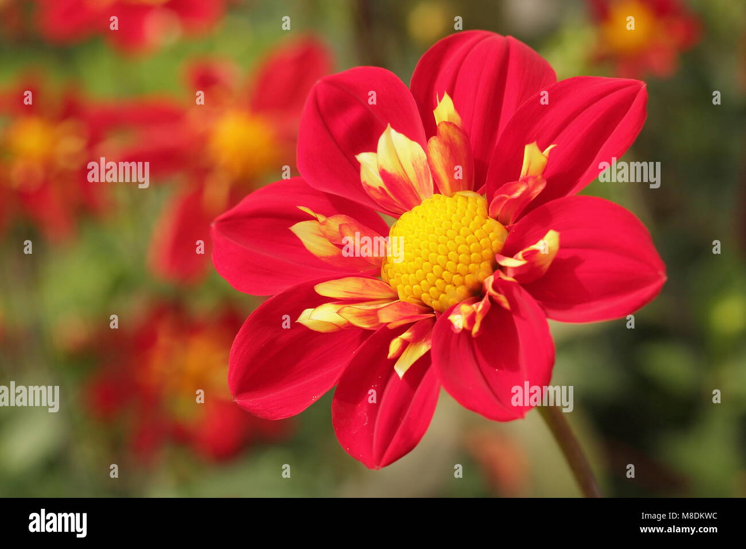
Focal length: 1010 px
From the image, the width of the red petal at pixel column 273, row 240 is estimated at 0.8 inches.
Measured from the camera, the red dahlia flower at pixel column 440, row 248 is 7.2 inches away.
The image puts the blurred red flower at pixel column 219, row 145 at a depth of 13.8 inches.
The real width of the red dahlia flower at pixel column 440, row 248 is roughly 3.7 inches.
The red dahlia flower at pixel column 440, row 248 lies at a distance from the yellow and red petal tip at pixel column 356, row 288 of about 0.7 inches.
